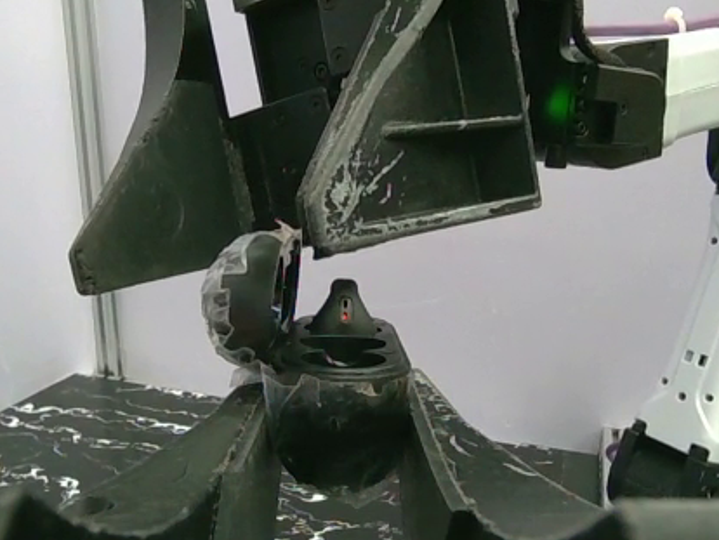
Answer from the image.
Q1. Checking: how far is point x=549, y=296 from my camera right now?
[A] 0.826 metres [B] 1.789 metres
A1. A

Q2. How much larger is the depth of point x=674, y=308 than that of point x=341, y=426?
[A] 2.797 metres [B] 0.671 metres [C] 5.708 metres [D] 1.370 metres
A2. B

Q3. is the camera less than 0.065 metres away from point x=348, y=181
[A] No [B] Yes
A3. A

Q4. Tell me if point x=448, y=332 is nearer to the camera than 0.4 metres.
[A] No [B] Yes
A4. A

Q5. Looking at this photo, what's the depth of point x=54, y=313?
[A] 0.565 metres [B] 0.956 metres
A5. B

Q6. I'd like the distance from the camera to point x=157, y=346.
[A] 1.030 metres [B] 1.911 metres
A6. A

